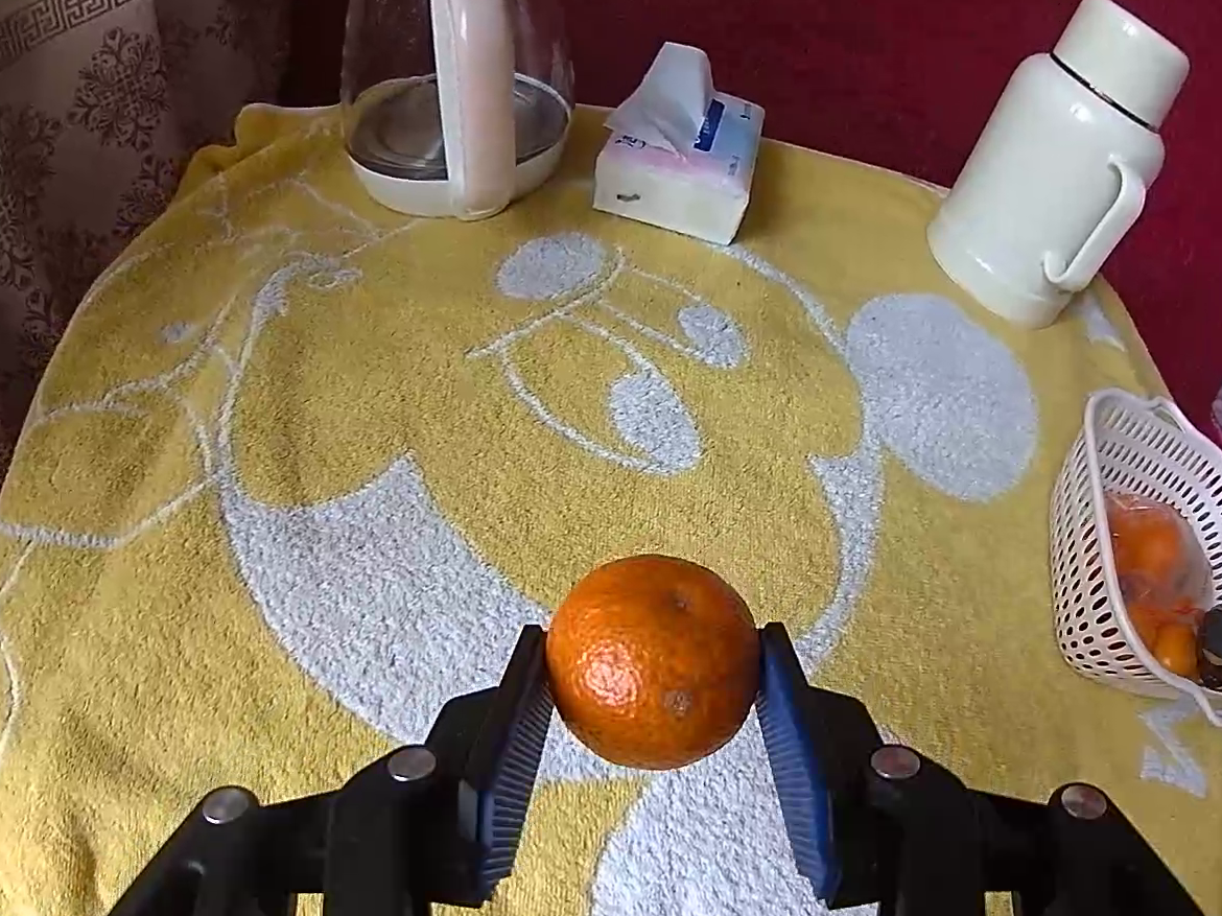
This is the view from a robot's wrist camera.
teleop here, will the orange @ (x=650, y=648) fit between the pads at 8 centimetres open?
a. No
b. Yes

b

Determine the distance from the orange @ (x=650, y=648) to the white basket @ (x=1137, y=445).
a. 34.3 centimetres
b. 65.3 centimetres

a

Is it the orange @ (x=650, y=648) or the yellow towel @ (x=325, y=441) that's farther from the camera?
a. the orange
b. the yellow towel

b

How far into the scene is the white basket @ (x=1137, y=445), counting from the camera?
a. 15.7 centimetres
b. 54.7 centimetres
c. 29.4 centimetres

c

